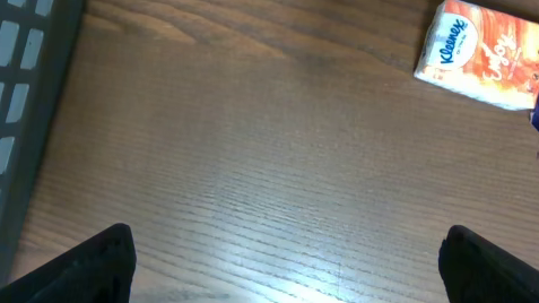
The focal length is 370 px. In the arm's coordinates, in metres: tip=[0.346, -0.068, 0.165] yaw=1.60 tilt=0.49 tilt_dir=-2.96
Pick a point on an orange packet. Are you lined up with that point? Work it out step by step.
Orange packet: pixel (489, 51)
Going straight down, the gripper lands at: (302, 168)
Gap right in the picture ≈ 0.118 m
Gap up in the picture ≈ 0.079 m
Picture right, in the arm's axes = (cos(yaw), sin(yaw)) = (cos(1.60), sin(1.60)) = (-0.029, 1.000)
Picture up, in the arm's axes = (-sin(yaw), cos(yaw)) = (-1.000, -0.029)
Move = gap right · picture right + gap up · picture up = 0.118 · (-0.029, 1.000) + 0.079 · (-1.000, -0.029) = (-0.082, 0.116) m
New position = tip + move = (0.346, -0.068) + (-0.082, 0.116) = (0.264, 0.048) m
Length of the move = √((-0.082)² + 0.116²) = 0.142 m
Lined up (within 0.02 m)? 0.142 ≥ 0.02, so no
